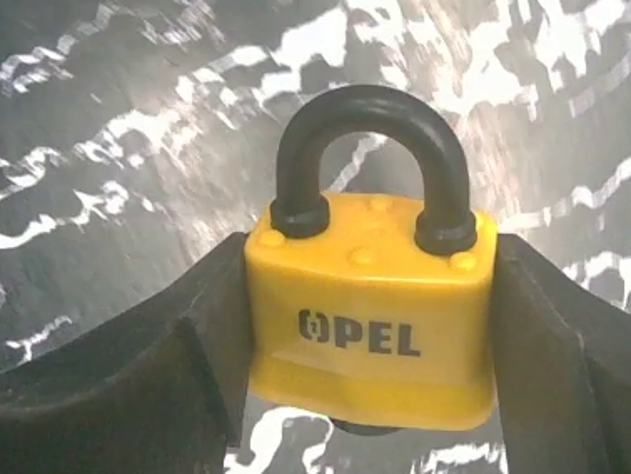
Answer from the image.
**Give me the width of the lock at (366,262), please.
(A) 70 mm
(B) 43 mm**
(B)

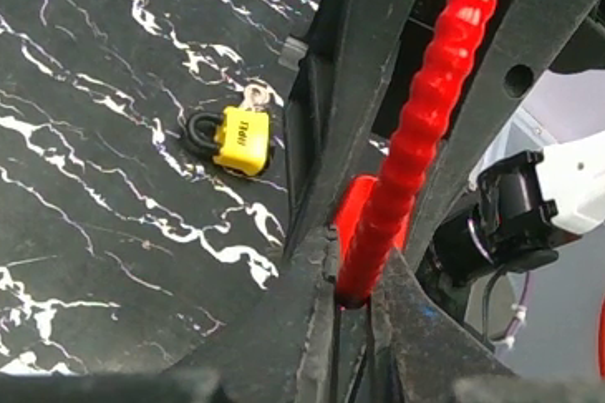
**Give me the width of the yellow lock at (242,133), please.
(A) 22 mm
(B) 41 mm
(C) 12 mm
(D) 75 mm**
(B)

